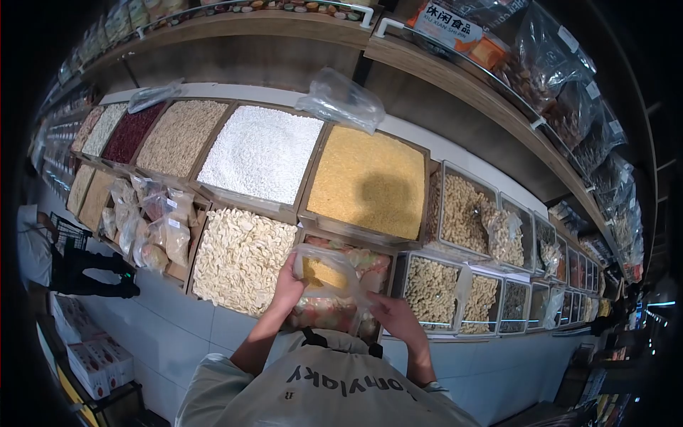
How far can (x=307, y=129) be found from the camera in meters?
0.62

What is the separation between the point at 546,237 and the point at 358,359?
113.3 cm

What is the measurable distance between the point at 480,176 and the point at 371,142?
1.623 feet

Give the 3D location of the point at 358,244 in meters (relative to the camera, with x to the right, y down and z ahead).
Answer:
(0.020, 0.056, 0.727)

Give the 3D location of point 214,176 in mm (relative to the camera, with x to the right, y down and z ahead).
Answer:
(-390, -145, 516)

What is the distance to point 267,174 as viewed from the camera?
59.0 centimetres

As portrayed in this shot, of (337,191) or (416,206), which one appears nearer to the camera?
(337,191)

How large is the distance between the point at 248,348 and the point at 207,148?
55.8 cm

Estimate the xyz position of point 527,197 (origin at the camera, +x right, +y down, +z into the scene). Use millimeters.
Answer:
(899, -153, 842)

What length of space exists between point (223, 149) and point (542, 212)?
150.0 cm

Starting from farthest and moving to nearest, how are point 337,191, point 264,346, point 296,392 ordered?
1. point 337,191
2. point 264,346
3. point 296,392

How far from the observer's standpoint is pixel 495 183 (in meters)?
0.77

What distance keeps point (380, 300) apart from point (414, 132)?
611 mm

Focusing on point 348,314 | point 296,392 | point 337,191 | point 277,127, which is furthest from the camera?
point 348,314

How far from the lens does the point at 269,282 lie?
2.078 feet

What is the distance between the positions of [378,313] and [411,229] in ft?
0.83

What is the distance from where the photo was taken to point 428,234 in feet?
2.28

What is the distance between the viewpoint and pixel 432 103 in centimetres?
61.3

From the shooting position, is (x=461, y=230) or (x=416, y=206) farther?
(x=461, y=230)

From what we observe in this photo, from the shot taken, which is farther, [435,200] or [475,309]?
[475,309]

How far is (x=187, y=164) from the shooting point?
502mm

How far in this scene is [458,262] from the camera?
81.1 cm

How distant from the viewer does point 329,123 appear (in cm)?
59.9
